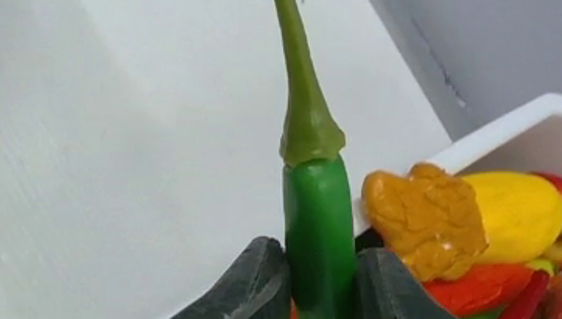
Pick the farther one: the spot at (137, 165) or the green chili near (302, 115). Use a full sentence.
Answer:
Looking at the spot at (137, 165) and the green chili near (302, 115), the one further back is the spot at (137, 165).
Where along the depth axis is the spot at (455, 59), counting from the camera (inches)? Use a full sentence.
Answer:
The spot at (455, 59) appears at a camera distance of 24.2 in.
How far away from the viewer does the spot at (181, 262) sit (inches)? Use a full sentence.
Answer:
The spot at (181, 262) lies at roughly 16.8 in from the camera.
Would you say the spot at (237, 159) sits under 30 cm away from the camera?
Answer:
No.
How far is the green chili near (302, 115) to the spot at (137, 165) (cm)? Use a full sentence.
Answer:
In the real scene, the green chili near (302, 115) and the spot at (137, 165) are separated by 31.4 cm, point to point.
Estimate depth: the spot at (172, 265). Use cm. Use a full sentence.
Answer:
The range from the camera to the spot at (172, 265) is 42.3 cm.
